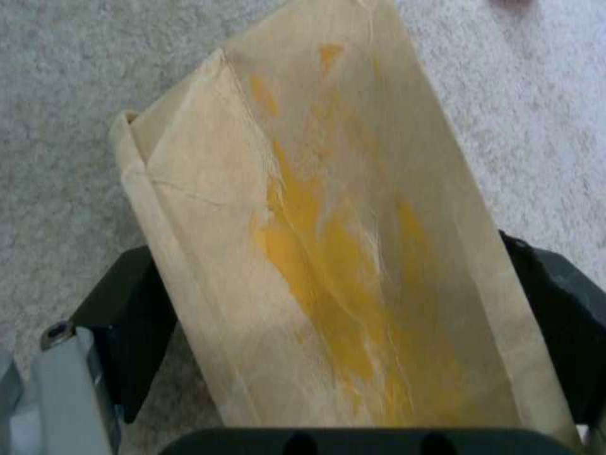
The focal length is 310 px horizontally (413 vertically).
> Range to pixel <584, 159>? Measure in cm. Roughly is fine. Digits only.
27
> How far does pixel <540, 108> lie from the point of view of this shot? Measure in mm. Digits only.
257
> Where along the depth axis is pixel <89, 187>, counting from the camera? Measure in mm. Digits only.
107
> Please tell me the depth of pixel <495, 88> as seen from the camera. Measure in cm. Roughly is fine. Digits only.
23
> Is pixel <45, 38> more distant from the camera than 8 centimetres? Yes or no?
yes
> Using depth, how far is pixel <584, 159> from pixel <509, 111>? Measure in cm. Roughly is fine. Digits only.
10
